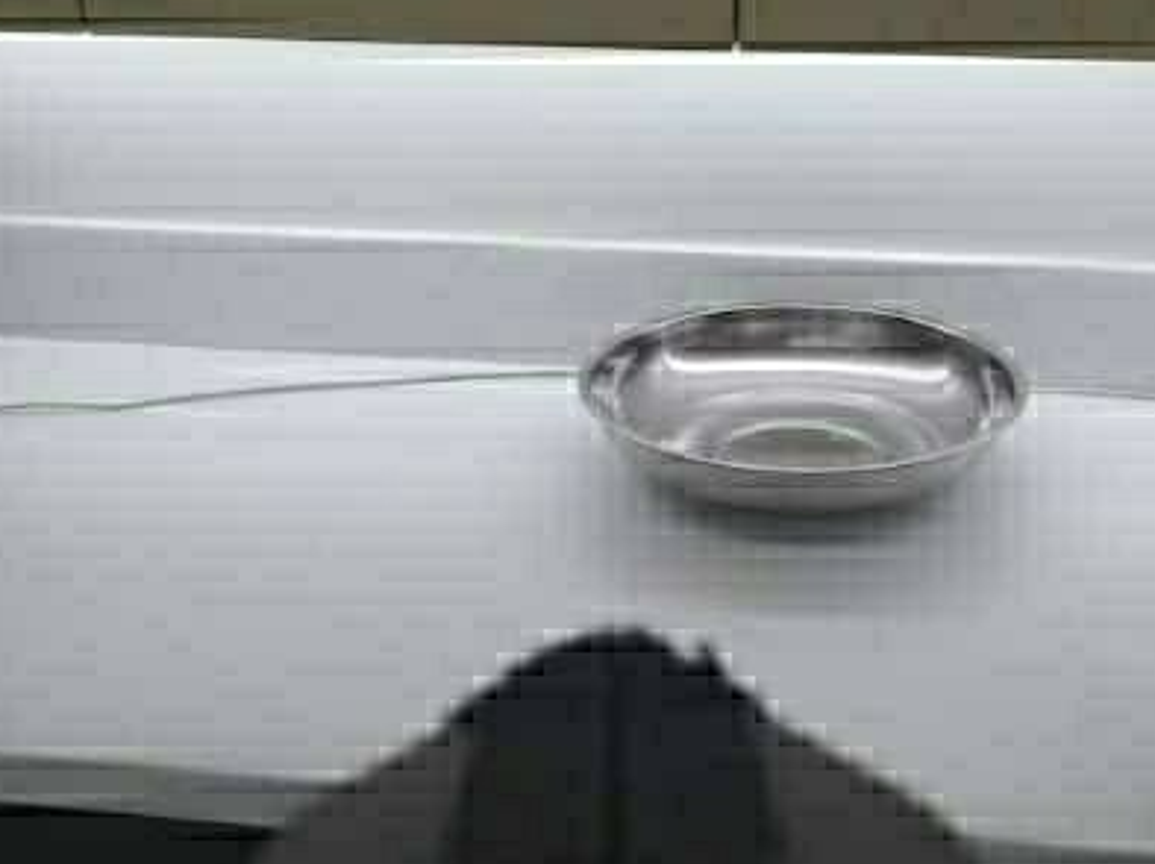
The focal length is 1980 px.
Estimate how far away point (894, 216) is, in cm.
128.4
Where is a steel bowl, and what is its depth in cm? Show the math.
Position in the image: (809, 409)
Edges: (589, 408), (1021, 408)
Apparent size = 1021 − 589 = 432 px
True size ≈ 25.5 cm
Distance from the camera = focal length × true size / apparent size = 1980 × 25.5 / 432 = 116.9 cm
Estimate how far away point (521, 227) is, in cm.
132.3
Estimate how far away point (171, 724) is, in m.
0.963
